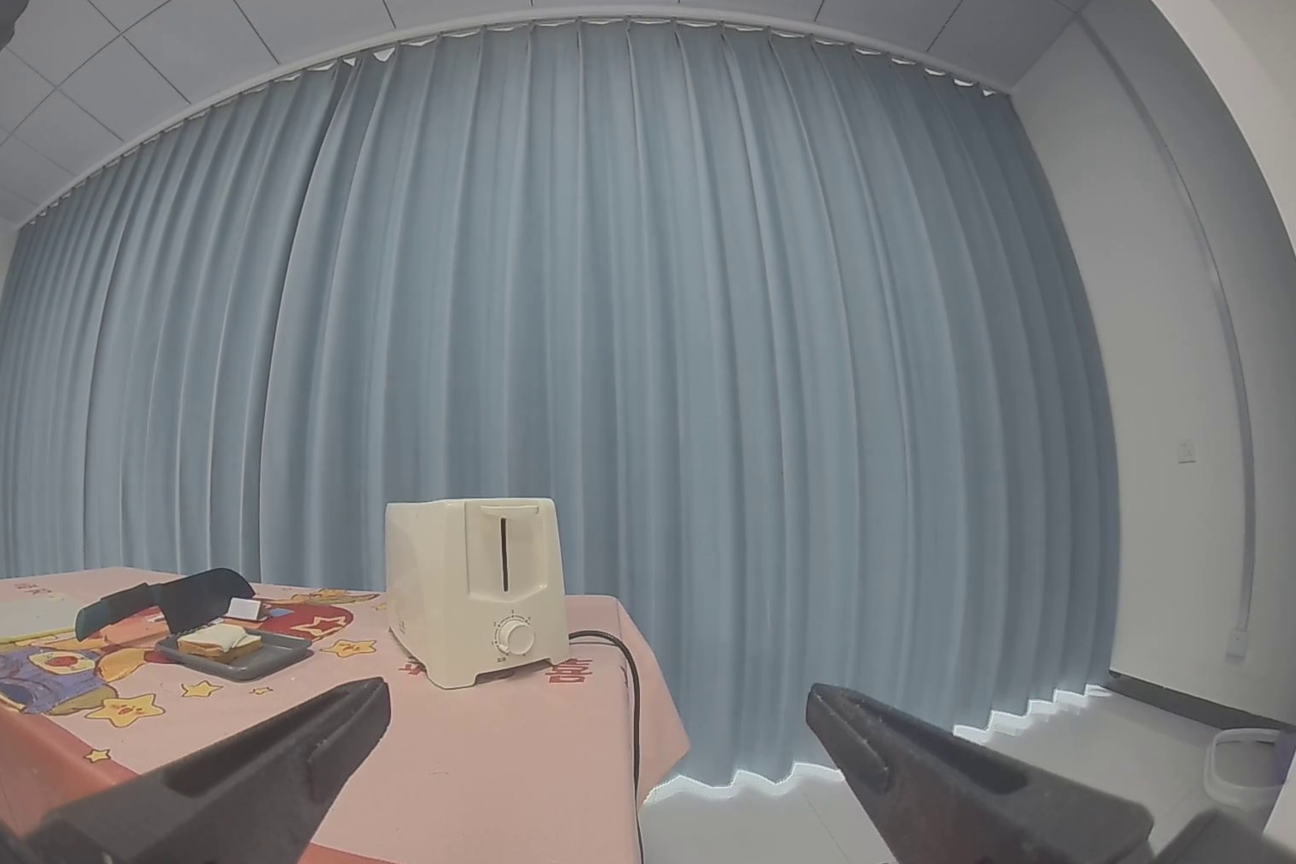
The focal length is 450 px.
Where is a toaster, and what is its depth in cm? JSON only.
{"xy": [473, 568], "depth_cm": 36.3}
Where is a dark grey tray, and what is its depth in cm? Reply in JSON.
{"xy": [250, 669], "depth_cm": 31.7}
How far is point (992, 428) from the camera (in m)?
1.205
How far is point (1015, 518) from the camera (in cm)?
119.4
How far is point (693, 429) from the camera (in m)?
1.249
